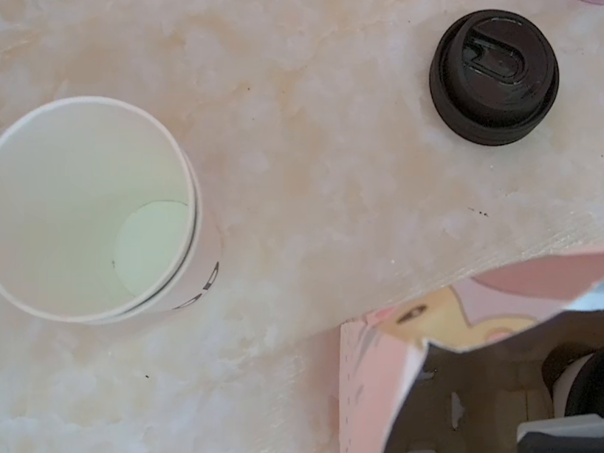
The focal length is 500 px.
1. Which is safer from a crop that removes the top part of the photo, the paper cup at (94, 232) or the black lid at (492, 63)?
the paper cup
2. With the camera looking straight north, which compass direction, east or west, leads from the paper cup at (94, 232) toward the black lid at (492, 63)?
east
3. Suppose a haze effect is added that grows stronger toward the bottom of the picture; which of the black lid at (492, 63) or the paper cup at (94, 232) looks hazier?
the paper cup
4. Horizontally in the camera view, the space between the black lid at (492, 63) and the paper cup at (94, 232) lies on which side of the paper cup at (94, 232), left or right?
right
